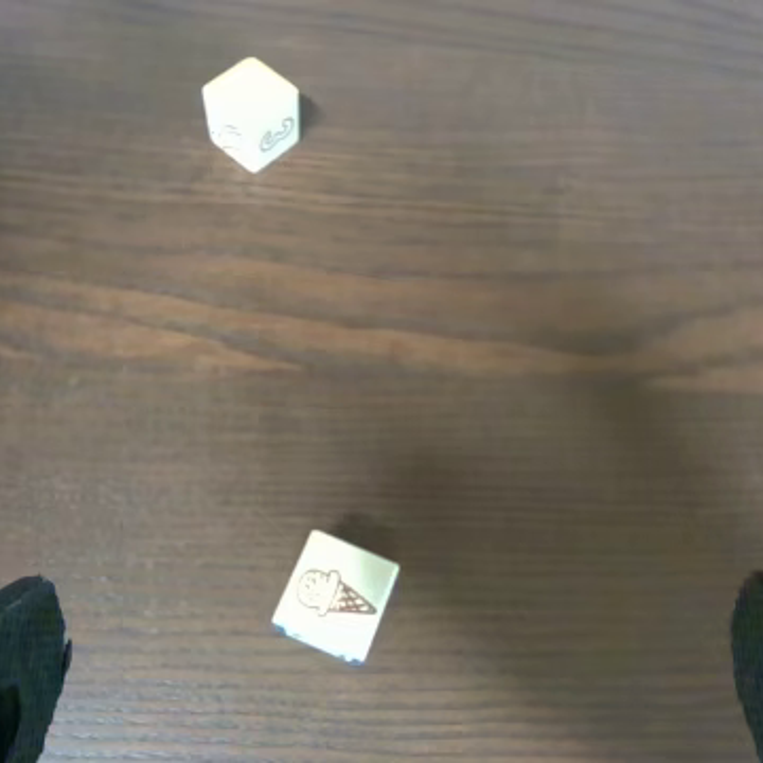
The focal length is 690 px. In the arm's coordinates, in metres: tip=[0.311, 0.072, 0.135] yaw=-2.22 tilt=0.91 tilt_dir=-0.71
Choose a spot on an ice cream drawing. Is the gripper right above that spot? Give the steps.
Ice cream drawing: at (325, 594)
Spot straight below the gripper: (351, 691)
Gap right in the image ≈ -0.009 m
Gap up in the image ≈ 0.026 m
Image right, in the arm's axes = (cos(yaw), sin(yaw)) = (cos(-2.22), sin(-2.22)) = (-0.605, -0.797)
Image up, in the arm's axes = (-sin(yaw), cos(yaw)) = (0.797, -0.605)
Move = gap right × image right + gap up × image up = -0.009 × (-0.605, -0.797) + 0.026 × (0.797, -0.605) = (0.026, -0.009) m
New position = tip + move = (0.311, 0.072) + (0.026, -0.009) = (0.337, 0.063) m
Distance to move = √(0.026² + (-0.009)²) = 0.028 m
Lined up (within 0.02 m)? 0.028 ≥ 0.02, so no
